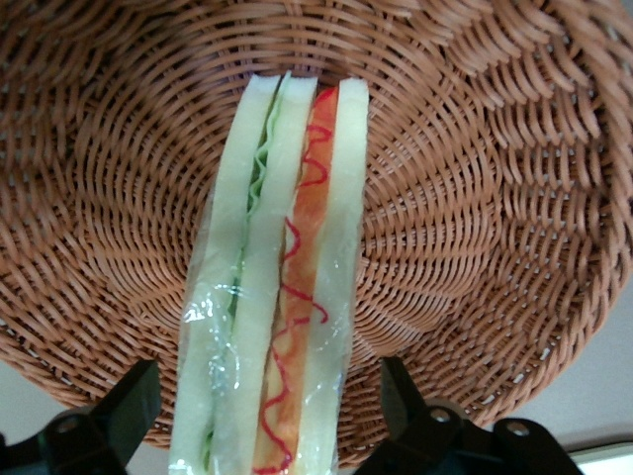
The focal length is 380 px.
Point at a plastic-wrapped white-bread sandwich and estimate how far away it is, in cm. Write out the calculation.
Location: (267, 326)
Endpoints: (189, 270), (353, 284)
Apparent size = sqrt((353 - 189)**2 + (284 - 270)**2) = 165 px
Physical size ~ 5.6 cm
Distance = focal length * physical size / apparent size = 380 * 5.6 / 165 = 12.9 cm
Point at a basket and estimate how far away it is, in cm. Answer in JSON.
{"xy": [496, 261], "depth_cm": 20.3}
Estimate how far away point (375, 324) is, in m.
0.229
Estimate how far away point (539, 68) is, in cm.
13.1
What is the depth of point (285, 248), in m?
0.126
